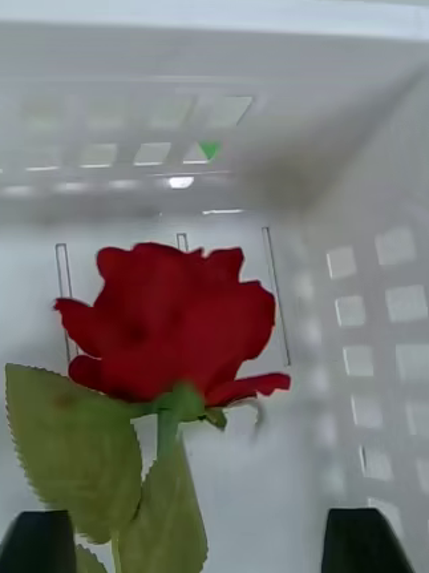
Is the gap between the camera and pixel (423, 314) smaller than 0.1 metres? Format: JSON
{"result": false}
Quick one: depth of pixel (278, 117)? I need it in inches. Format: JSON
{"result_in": 8.8}
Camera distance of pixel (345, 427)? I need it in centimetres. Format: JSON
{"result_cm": 27.0}
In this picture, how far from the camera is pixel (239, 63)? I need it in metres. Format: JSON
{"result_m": 0.179}
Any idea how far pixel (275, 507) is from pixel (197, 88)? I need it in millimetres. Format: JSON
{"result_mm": 200}
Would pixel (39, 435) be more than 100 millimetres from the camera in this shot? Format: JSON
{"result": true}
